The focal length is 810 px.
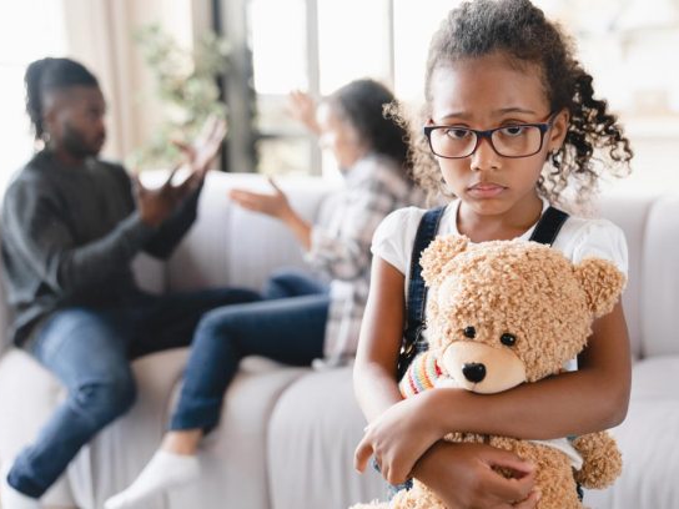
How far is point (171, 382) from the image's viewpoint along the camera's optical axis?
6.75 feet

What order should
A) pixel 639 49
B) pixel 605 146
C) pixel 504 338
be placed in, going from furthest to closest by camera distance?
pixel 639 49 → pixel 605 146 → pixel 504 338

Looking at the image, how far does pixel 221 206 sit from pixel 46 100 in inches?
26.8

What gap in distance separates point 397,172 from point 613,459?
1.20m

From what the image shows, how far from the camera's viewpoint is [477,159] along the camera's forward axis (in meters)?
0.92

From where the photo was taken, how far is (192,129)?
4.20m

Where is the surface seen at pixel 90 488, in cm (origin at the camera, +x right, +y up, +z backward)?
(-65, -61, -211)

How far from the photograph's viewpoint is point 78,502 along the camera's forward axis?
2.18 m

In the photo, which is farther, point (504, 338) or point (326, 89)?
point (326, 89)

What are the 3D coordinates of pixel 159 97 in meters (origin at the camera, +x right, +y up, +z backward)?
(-0.92, 0.80, -4.15)

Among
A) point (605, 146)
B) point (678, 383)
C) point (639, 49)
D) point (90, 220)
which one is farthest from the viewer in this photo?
point (639, 49)

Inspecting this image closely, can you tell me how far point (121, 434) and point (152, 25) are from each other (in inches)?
102

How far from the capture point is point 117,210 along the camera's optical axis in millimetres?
2406

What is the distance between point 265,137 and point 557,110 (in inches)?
141

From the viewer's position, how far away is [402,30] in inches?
163

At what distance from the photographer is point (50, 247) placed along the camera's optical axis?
2.09m

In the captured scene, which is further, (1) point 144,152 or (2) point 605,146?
(1) point 144,152

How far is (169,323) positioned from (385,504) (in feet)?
4.90

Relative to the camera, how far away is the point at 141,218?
2.08 metres

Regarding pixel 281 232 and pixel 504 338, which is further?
pixel 281 232

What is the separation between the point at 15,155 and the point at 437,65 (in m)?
3.18

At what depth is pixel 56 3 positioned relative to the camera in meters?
3.79

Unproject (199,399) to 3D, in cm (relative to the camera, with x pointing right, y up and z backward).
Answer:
(-33, -34, -192)
